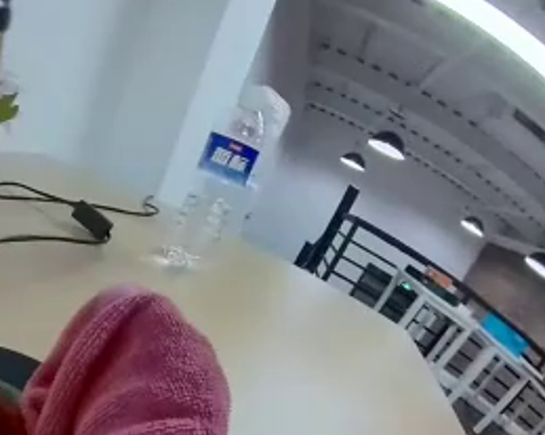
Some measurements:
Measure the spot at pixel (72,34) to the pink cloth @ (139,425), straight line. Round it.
~96 cm
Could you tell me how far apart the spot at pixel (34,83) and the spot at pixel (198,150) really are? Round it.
~65 cm
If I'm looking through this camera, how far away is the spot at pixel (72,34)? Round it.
~72 cm
